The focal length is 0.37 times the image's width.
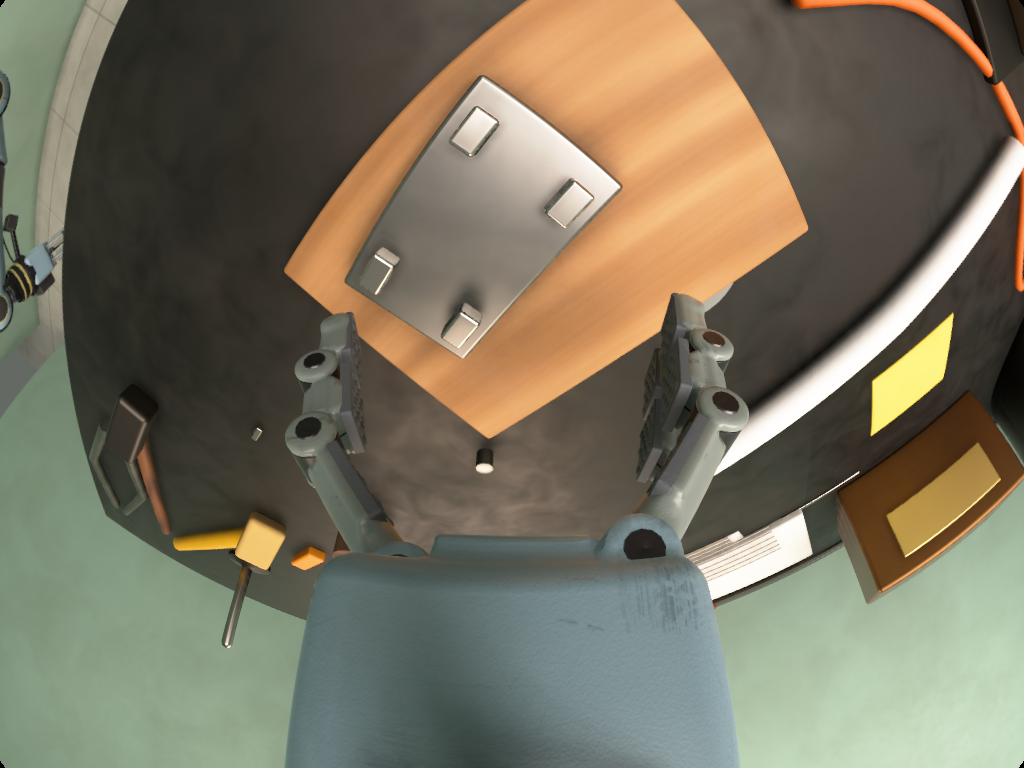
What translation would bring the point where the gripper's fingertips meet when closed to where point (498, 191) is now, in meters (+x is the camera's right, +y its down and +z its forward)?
(-0.005, -0.075, 0.027)

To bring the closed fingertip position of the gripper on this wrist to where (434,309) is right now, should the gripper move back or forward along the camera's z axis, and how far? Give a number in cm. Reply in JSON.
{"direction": "forward", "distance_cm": 7.1}

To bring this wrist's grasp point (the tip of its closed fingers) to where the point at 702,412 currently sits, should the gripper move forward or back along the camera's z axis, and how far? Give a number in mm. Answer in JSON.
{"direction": "back", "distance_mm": 59}

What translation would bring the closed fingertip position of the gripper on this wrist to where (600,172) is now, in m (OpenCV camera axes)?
(0.044, -0.083, 0.018)

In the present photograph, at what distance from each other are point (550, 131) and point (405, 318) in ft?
0.434

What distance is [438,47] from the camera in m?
0.143

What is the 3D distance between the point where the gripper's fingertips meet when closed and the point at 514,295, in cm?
7.0

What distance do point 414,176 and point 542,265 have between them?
81 mm

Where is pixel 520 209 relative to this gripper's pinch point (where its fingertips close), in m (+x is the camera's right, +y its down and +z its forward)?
(0.005, -0.067, 0.033)

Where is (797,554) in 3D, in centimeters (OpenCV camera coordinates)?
(61.7, 36.8, 60.9)

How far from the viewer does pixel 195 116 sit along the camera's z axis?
0.143 meters

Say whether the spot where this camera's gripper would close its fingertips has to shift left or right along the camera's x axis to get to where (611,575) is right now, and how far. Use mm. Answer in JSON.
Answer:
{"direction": "right", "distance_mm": 16}

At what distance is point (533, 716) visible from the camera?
0.036 metres

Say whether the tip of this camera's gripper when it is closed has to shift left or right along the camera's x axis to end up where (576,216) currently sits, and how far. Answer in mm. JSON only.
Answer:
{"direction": "right", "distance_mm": 31}

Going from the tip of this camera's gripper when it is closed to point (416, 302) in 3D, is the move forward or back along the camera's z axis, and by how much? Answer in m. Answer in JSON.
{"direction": "forward", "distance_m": 0.068}

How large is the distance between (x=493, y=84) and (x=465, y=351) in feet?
0.498

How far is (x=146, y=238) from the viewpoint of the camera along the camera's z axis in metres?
0.191

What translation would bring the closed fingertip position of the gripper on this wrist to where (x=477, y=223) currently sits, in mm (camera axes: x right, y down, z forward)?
(-16, -62, 38)

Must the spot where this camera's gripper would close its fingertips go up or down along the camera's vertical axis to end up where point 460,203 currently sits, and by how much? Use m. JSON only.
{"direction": "up", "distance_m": 0.071}

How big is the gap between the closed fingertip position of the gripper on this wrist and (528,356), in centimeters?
10.5
